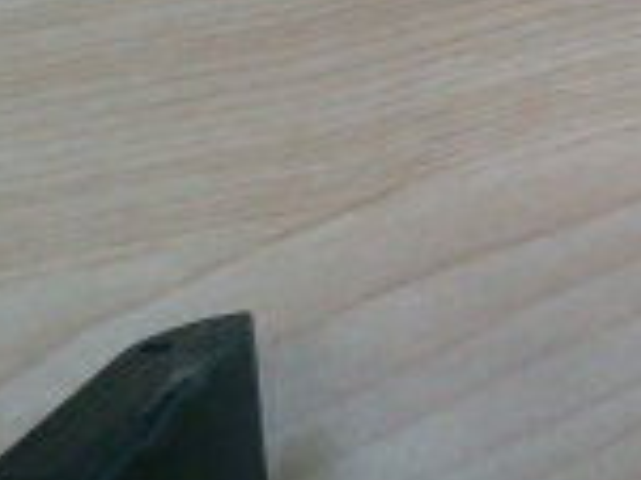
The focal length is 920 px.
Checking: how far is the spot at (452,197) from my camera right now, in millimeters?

Approx. 122 mm.

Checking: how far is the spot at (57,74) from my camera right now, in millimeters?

Approx. 146 mm.

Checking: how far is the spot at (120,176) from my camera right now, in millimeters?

Approx. 133 mm.

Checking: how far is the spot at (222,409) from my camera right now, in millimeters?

Approx. 82 mm.

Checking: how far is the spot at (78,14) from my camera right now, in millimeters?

Approx. 152 mm.

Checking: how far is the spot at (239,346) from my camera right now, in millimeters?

Approx. 87 mm.

